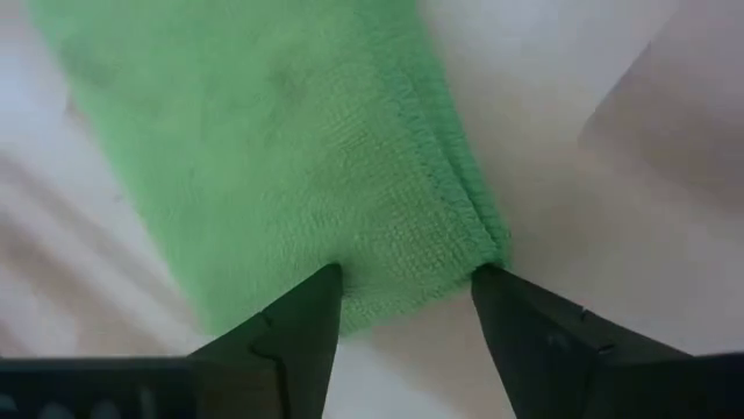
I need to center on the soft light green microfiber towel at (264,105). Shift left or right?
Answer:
The soft light green microfiber towel at (264,105)? left.
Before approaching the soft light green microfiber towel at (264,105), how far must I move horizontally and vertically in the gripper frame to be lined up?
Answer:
Move 43mm left and 46mm up.
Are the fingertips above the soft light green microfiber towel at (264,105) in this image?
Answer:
No.
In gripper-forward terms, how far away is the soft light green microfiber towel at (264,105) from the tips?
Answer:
Close to 17mm.
